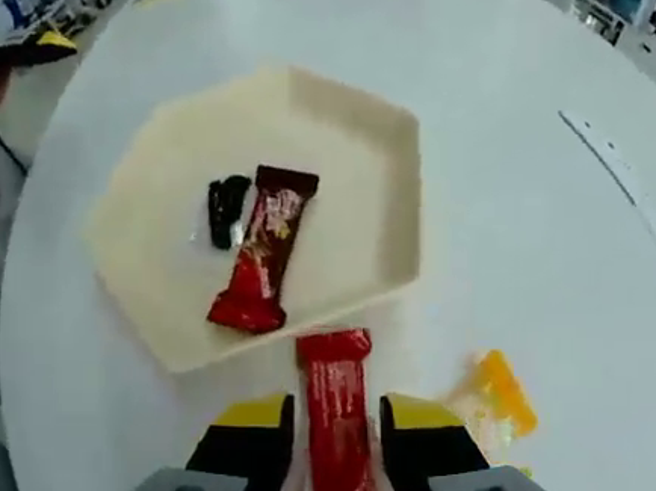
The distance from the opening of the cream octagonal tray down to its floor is 0.025 m.
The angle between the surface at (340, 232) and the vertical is 88°.
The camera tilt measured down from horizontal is 61°.
